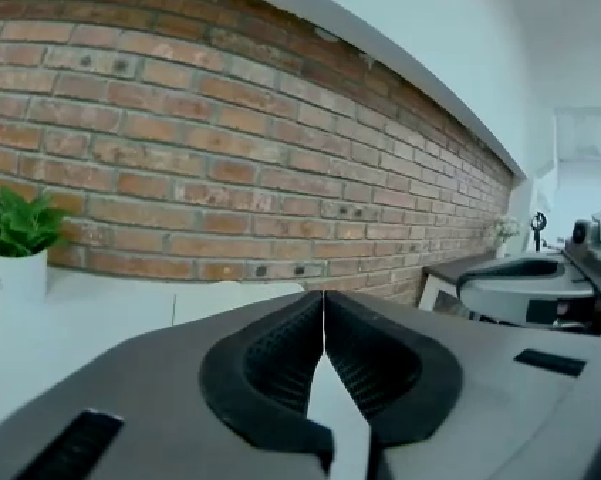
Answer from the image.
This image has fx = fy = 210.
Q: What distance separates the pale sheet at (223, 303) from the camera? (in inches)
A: 19.0 in
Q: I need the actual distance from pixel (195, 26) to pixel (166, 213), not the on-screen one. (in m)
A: 0.434 m
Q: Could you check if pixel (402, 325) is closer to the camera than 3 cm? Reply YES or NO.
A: NO
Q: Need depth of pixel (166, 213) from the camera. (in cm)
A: 44.3 cm
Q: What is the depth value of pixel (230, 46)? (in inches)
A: 14.0 in
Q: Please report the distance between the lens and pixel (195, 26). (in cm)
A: 30.7 cm
